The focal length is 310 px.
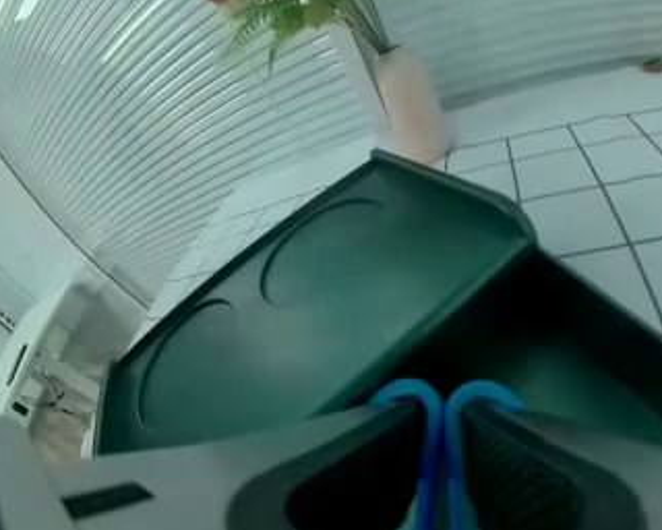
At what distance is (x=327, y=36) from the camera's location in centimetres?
42.1

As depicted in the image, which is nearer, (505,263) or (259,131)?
(505,263)

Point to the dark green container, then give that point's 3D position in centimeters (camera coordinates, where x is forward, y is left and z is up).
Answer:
(549, 340), at (12.9, -10.7, -4.1)

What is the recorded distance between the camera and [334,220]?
19.5 centimetres

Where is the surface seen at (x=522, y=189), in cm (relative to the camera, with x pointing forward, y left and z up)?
(21.7, -15.4, 6.3)

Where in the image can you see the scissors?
(439, 497)

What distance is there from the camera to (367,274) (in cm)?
14.5

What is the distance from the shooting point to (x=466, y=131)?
0.33 m

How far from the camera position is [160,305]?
1.464 feet

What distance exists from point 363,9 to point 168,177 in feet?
2.03

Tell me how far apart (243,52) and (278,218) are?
0.977 ft

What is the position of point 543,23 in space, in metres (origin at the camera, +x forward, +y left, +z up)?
(0.297, -0.272, 0.351)

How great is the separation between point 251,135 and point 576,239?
1.887 ft

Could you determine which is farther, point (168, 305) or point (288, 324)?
point (168, 305)

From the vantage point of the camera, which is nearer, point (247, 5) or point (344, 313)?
point (344, 313)

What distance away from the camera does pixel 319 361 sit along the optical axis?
0.413ft

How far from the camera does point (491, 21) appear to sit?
0.33m

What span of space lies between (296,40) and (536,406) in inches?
21.60

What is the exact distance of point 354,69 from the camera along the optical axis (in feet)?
1.41
